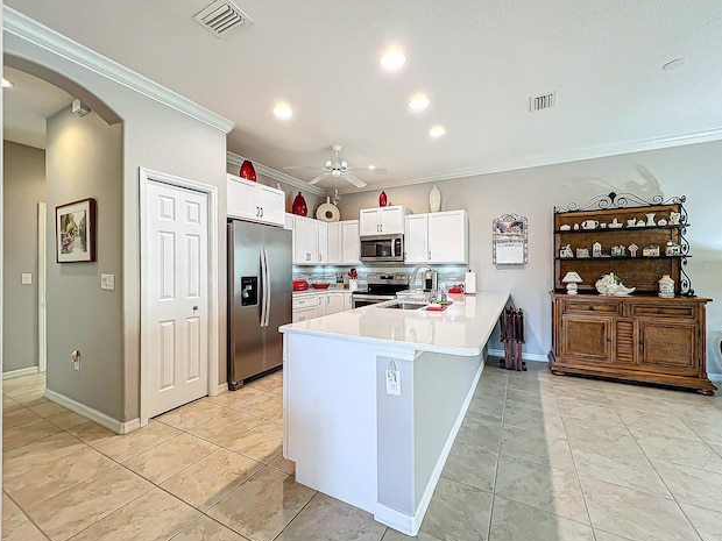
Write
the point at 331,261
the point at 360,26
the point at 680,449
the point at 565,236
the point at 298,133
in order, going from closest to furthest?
1. the point at 360,26
2. the point at 680,449
3. the point at 298,133
4. the point at 565,236
5. the point at 331,261

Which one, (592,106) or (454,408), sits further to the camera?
(592,106)

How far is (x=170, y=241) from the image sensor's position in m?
2.70

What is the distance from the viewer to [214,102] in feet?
8.97

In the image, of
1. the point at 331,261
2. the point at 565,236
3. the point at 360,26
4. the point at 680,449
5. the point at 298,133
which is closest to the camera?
the point at 360,26

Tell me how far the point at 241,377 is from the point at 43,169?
3.57 metres

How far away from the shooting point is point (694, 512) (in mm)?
1630

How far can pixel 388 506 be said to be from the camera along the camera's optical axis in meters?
1.54

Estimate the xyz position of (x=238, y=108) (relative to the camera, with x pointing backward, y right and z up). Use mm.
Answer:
(-2843, -1127, 1480)

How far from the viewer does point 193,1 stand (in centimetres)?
168

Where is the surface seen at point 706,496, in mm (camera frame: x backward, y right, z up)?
(-1748, 1888, -1236)

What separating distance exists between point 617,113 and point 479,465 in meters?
3.34

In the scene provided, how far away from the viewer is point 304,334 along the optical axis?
1.80 meters

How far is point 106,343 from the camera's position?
248cm

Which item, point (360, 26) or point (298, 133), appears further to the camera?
point (298, 133)

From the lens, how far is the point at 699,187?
3.51 meters

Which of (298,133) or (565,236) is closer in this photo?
(298,133)

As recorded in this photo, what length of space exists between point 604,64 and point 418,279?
11.0ft

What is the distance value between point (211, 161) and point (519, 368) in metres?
4.14

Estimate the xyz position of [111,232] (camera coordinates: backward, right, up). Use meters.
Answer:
(-2.46, -1.98, 0.31)

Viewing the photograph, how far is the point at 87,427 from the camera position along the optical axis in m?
2.47

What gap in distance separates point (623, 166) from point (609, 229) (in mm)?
791

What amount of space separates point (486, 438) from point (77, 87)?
3826 mm
